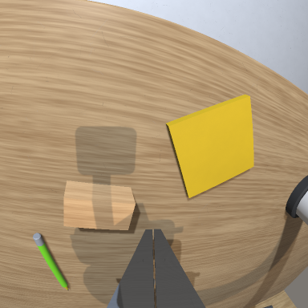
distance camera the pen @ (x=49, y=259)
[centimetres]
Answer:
approx. 20.0cm
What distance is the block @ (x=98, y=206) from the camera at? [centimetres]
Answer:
approx. 16.2cm
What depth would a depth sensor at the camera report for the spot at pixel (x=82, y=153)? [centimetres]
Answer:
approx. 16.5cm
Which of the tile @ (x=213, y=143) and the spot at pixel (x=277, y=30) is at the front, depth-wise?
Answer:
the tile @ (x=213, y=143)
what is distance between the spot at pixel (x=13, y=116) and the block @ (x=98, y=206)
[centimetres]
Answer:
approx. 10.4cm
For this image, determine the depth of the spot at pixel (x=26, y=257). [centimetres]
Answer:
approx. 20.4cm
